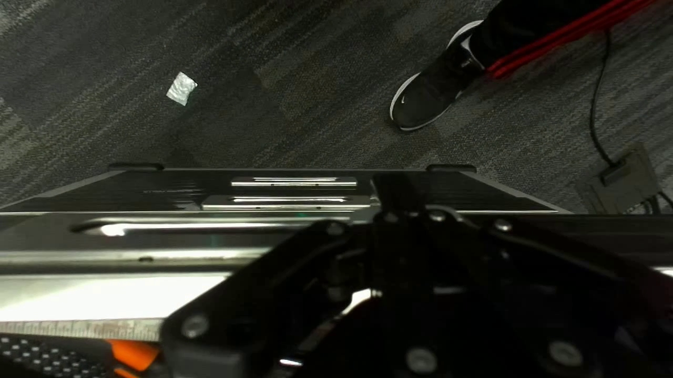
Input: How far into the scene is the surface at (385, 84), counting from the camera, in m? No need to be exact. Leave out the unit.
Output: 0.92
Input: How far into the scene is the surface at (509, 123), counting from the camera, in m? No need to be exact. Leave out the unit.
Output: 0.96
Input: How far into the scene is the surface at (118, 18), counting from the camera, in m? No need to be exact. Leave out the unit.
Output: 0.85
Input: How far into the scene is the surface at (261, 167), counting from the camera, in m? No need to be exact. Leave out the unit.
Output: 0.94
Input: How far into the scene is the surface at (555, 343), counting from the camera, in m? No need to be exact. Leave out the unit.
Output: 0.07
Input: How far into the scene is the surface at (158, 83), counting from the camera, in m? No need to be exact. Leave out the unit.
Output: 0.89
